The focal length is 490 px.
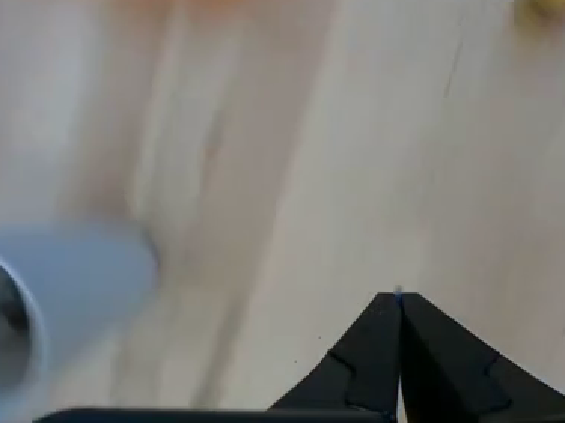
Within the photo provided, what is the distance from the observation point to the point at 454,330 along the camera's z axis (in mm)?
81

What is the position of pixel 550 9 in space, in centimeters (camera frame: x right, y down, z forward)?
(14.5, -11.0, 24.9)

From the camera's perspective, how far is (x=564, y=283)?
262 mm

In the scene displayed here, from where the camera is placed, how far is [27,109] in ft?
1.111

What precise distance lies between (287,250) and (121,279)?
0.311 ft

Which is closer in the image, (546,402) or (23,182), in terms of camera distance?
(546,402)

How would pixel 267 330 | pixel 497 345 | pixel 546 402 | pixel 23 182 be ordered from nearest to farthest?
1. pixel 546 402
2. pixel 497 345
3. pixel 267 330
4. pixel 23 182

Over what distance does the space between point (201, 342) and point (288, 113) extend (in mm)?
158

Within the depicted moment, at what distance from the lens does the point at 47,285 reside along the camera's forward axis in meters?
0.221

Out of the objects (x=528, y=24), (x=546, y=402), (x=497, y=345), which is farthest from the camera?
(x=497, y=345)

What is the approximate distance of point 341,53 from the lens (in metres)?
0.282

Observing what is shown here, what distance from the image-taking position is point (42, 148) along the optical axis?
0.339 meters

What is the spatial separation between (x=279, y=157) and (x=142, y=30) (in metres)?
0.114

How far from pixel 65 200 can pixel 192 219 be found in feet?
0.287

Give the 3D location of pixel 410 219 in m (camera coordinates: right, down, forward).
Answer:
(0.076, 0.004, 0.282)

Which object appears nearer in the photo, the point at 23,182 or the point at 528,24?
the point at 528,24

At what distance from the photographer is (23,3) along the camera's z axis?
33.1cm

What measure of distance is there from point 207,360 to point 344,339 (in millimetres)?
266

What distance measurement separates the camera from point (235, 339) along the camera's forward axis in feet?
1.051

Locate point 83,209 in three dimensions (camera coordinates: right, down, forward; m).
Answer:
(-0.127, -0.001, 0.337)

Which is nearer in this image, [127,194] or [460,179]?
[460,179]

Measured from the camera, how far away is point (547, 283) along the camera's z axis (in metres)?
0.265

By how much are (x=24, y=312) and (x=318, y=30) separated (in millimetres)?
222
